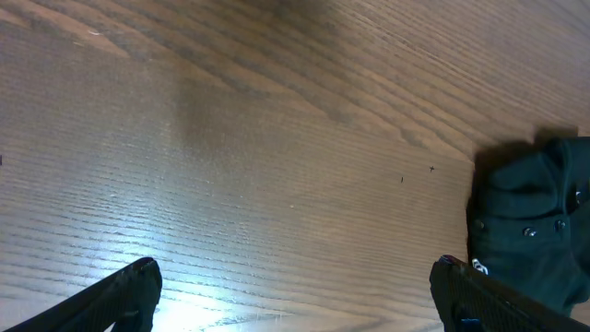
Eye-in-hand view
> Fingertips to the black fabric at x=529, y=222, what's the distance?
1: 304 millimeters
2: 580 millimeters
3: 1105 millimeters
1: 304 millimeters
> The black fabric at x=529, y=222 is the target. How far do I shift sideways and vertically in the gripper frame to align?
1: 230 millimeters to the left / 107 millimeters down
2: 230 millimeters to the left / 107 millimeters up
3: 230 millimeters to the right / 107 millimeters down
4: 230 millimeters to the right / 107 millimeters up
3: 230 millimeters to the right / 107 millimeters down
